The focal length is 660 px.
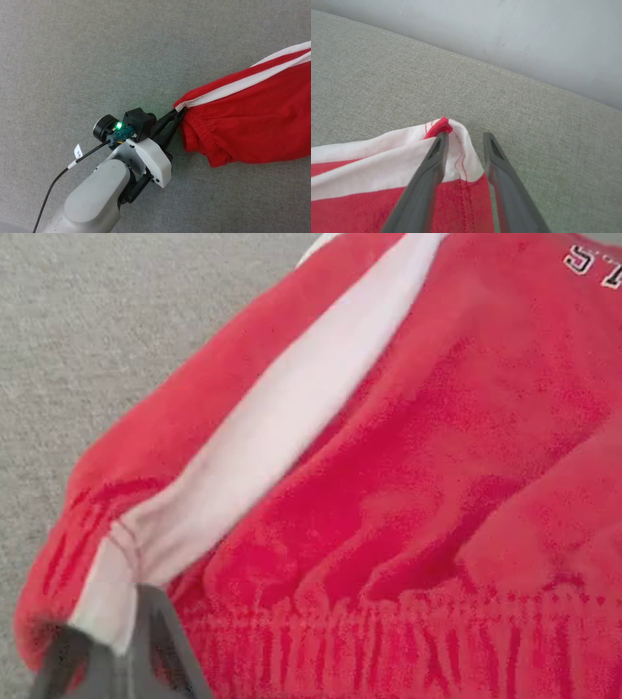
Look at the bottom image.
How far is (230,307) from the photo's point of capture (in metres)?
0.201

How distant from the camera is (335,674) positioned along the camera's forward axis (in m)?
0.104

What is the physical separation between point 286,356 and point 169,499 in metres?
0.059

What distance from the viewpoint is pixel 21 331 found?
0.529 feet

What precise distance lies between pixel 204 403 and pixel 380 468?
43mm

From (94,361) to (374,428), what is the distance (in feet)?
0.231

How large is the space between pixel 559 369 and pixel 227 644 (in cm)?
14.5

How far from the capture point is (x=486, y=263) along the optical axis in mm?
259

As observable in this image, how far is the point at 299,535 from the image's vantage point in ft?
0.442

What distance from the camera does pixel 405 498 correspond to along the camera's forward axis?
0.153m

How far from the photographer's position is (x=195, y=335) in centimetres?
18.4

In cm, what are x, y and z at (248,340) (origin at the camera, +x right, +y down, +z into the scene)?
(-1.5, -3.0, 16.6)

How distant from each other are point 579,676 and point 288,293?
4.76 inches

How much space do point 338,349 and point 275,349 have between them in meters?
0.019

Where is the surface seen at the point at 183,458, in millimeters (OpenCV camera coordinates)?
(-25, -1, 131)

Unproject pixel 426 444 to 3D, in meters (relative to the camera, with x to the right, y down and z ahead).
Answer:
(0.026, -0.005, 0.172)

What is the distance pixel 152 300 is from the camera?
0.628ft

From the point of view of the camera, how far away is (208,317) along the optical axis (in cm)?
19.3
